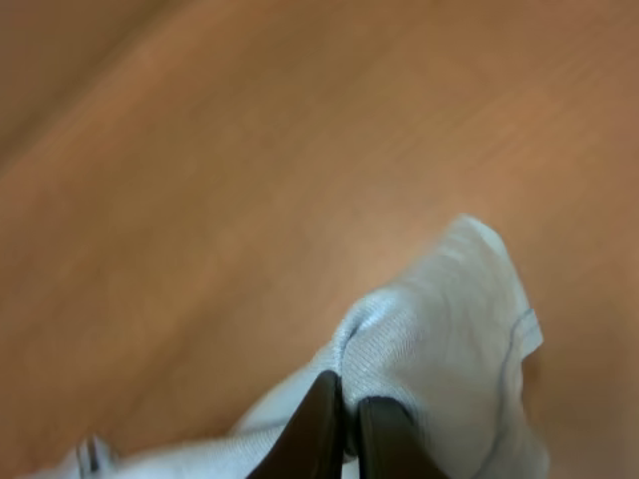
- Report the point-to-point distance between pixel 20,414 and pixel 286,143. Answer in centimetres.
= 30.4
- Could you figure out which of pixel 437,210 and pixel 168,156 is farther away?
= pixel 168,156
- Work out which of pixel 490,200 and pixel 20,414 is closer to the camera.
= pixel 490,200
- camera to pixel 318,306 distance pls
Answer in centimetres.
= 29.5
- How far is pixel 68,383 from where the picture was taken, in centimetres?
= 35.1
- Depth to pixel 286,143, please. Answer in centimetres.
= 33.1
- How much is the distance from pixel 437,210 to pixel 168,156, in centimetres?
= 22.5
